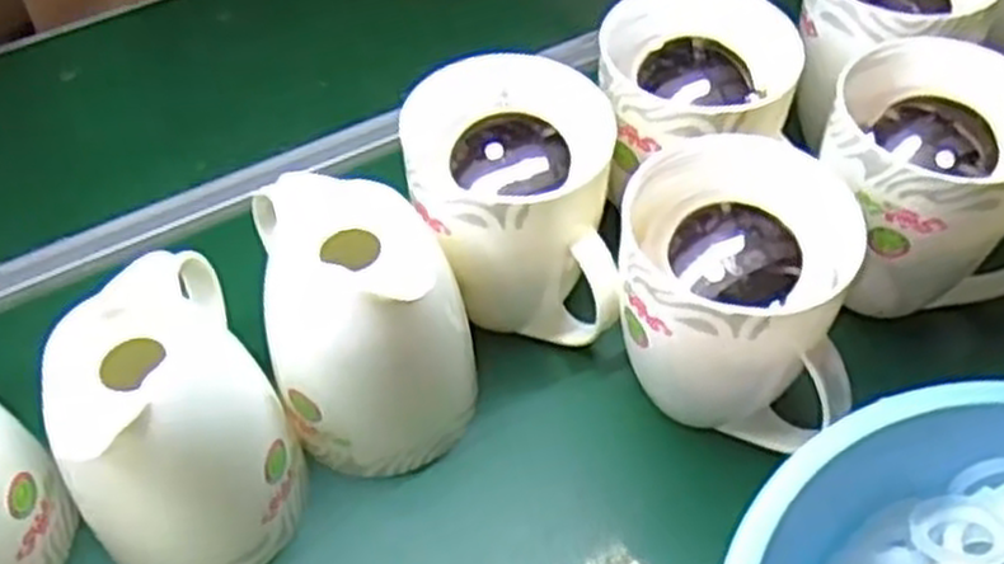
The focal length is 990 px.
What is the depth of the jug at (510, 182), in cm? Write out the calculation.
Edges: (508, 52), (508, 333)
True size ~ 21.6 cm
Size in the image = 333 - 52 = 281 px
Depth = focal length * true size / size in the image = 990 * 21.6 / 281 = 76.1 cm
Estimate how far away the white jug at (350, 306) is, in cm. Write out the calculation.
Edges: (322, 174), (383, 477)
True size ~ 22.1 cm
Size in the image = sqrt((383 - 322)**2 + (477 - 174)**2) = 309 px
Depth = focal length * true size / size in the image = 990 * 22.1 / 309 = 70.8 cm
